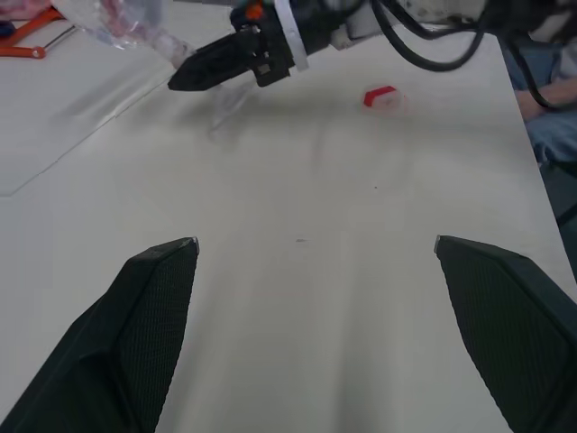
Estimate depth: the surface at (315, 252).
=> ~0.223 m
Where in the image do you see the small red-and-white cap, and how far from the camera (in metres)?
=> (382, 96), 0.358 m
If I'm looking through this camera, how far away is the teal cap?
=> Teal cap not visible
